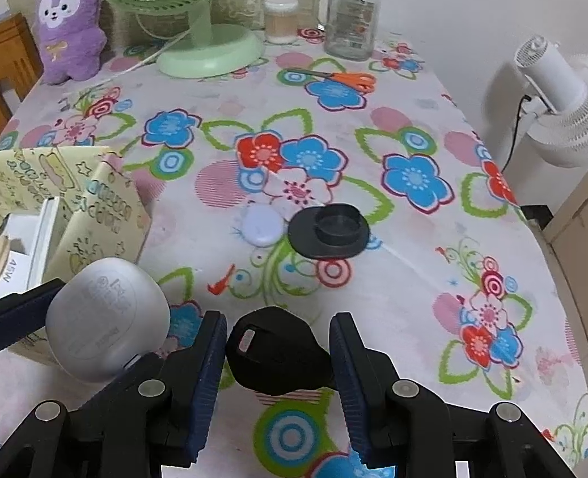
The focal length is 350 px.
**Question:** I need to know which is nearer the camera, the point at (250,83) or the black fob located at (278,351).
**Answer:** the black fob located at (278,351)

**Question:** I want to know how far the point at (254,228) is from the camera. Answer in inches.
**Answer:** 11.7 inches

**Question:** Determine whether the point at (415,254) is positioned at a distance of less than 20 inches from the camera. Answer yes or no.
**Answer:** yes

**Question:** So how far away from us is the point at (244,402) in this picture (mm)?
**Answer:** 224 millimeters

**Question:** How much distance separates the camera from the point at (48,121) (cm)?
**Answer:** 40.4 centimeters

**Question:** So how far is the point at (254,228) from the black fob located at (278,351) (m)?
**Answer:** 0.190 meters

